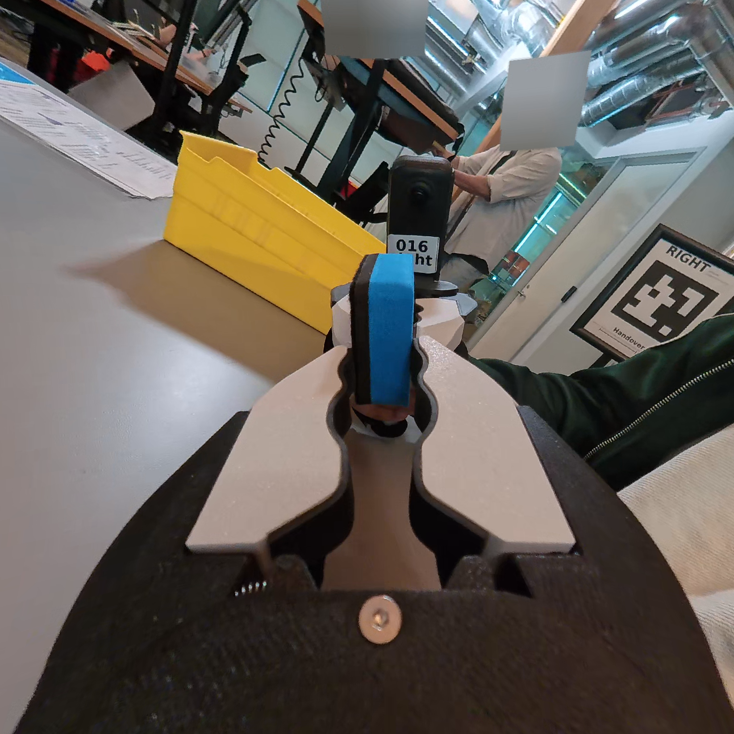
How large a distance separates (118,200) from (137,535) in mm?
447

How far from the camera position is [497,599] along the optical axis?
0.050m

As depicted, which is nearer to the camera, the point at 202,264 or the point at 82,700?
the point at 82,700

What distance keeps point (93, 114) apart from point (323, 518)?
78.5 cm

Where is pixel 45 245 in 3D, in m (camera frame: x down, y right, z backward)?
(-0.086, -0.228, -0.271)

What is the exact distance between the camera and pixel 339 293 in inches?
9.38

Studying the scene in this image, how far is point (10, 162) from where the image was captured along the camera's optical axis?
33.5 centimetres

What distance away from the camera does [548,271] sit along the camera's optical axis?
362.2cm

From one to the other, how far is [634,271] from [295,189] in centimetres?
82.9

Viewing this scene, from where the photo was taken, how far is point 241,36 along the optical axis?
1.288 metres

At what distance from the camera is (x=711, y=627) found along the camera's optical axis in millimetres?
226

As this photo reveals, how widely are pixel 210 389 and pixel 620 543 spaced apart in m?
0.238

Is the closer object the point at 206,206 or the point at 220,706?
the point at 220,706

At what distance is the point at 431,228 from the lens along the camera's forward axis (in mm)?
264

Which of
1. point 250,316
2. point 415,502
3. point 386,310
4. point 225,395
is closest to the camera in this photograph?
point 415,502

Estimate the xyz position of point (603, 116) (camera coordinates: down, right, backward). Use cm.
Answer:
(-223.3, 211.8, -315.4)

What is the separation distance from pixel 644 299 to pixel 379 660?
1.071m

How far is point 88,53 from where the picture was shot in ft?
11.670

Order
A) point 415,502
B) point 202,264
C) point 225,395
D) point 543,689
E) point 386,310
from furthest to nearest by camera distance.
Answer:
point 202,264 > point 225,395 > point 386,310 > point 415,502 > point 543,689

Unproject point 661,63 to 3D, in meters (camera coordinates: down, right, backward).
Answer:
(-2.177, 2.123, -2.522)

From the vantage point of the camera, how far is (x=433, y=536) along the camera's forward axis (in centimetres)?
7.1

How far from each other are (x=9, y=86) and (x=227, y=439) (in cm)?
66.4

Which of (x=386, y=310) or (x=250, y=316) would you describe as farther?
(x=250, y=316)
